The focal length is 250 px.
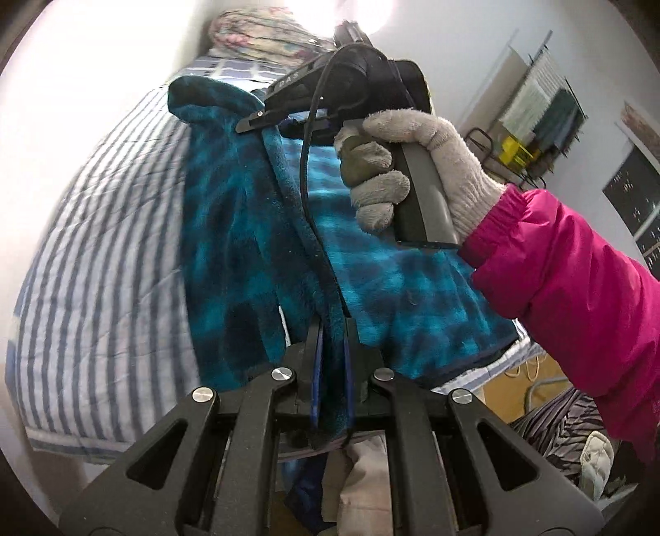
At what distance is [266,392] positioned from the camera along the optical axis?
6.6 centimetres

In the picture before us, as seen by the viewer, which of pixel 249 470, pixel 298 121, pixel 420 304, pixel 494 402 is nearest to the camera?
pixel 249 470

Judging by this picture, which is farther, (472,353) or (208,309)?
(472,353)

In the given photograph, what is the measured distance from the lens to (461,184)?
0.541 feet

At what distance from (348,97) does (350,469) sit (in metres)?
0.472

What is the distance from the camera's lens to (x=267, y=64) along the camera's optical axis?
0.868m

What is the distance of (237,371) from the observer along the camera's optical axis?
0.544 ft

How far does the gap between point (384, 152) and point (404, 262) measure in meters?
0.161

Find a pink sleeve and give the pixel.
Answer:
(577,296)

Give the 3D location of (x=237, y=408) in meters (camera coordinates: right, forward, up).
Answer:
(-0.028, 0.062, -0.043)

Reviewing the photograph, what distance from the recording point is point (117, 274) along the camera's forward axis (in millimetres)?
183

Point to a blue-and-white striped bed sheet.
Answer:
[103,263]

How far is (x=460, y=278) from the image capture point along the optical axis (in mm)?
341

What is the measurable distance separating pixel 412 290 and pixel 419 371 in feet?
0.320

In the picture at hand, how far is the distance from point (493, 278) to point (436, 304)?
0.431ft

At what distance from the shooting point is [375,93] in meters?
0.155

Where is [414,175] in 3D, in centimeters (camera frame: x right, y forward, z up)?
(6.0, 17.1, 6.3)

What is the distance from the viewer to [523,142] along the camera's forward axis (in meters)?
1.771

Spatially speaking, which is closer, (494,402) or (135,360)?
(135,360)
